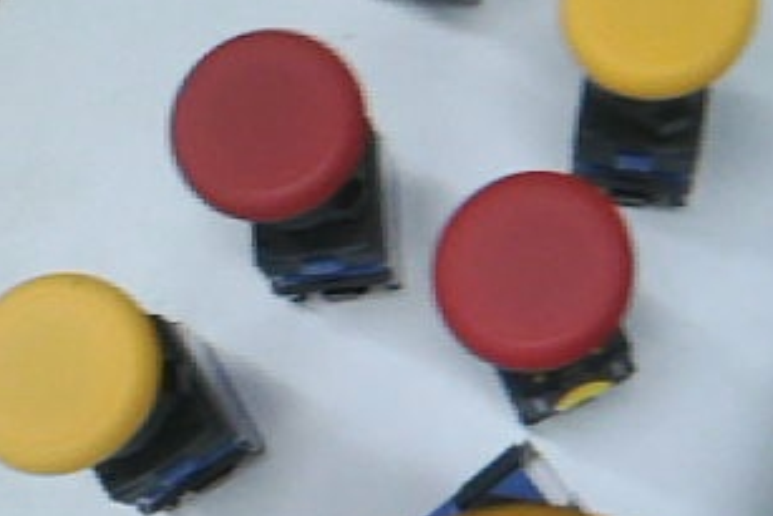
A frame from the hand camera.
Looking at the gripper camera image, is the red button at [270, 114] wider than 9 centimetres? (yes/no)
no
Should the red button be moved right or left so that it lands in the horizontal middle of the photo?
right
